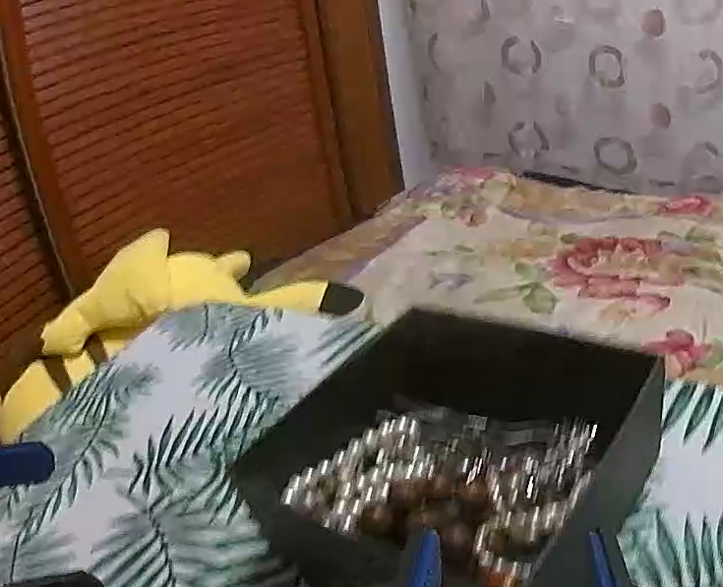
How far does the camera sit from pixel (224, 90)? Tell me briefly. Approximately 1.18 m.
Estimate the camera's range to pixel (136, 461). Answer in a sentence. Its depth is about 0.35 m.
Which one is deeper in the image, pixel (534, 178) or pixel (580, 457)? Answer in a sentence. Pixel (534, 178) is further.
